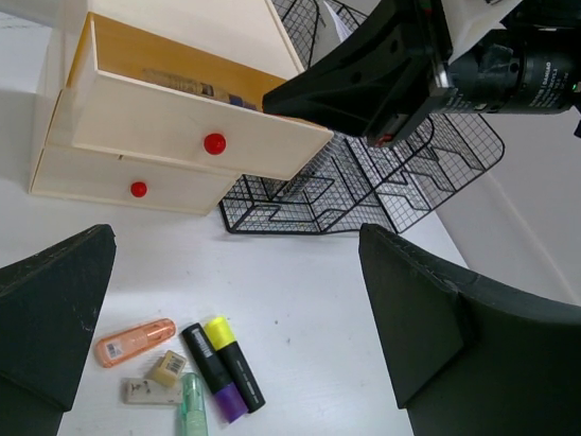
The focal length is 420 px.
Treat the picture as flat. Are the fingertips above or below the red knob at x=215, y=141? below
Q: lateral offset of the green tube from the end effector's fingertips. left 1.9 in
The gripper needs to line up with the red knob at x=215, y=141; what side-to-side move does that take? left 0.9 in
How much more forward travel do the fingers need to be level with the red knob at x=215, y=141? 6.7 in
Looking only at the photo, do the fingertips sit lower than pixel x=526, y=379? no
